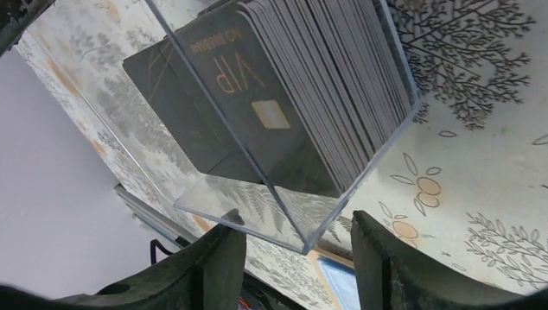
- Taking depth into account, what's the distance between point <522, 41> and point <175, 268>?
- 100mm
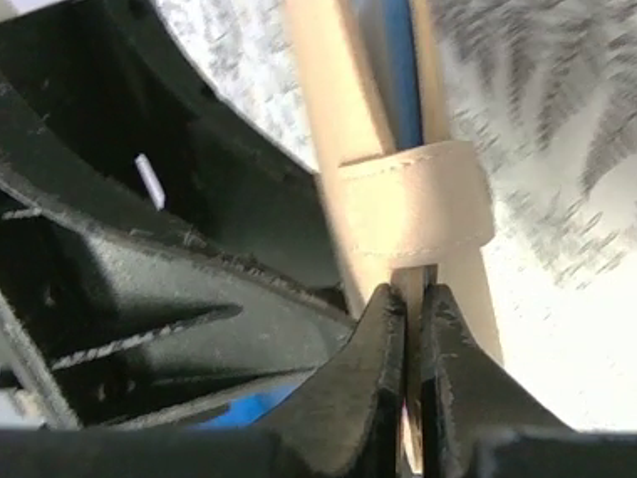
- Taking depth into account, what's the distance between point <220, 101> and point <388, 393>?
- 149mm
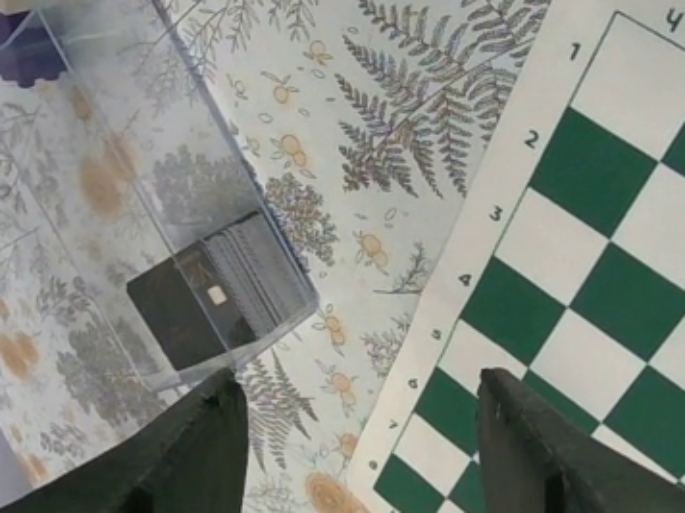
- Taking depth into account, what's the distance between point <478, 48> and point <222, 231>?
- 171mm
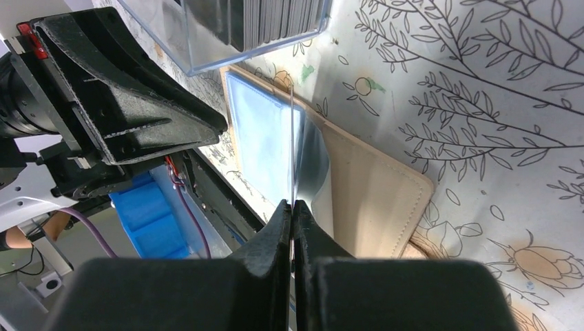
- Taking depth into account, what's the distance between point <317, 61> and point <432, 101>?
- 59mm
